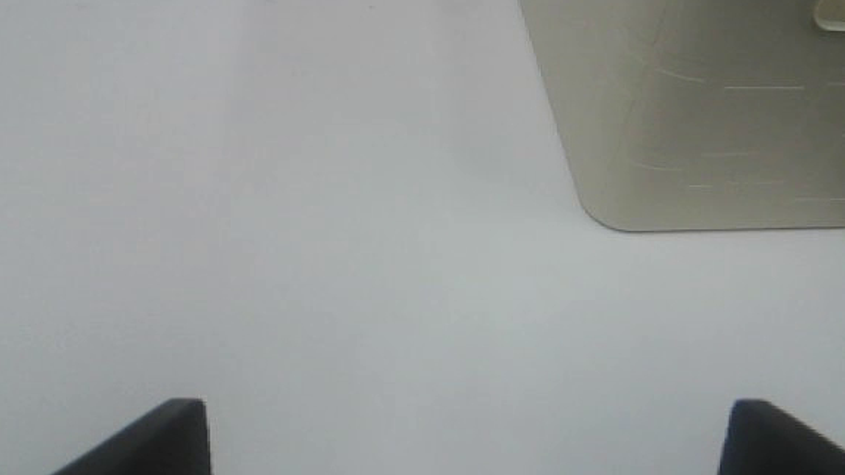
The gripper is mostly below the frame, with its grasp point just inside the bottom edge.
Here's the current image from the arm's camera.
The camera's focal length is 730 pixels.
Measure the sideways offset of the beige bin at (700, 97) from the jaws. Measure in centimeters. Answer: right: 12.8
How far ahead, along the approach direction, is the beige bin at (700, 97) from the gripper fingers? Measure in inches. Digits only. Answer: 11.3
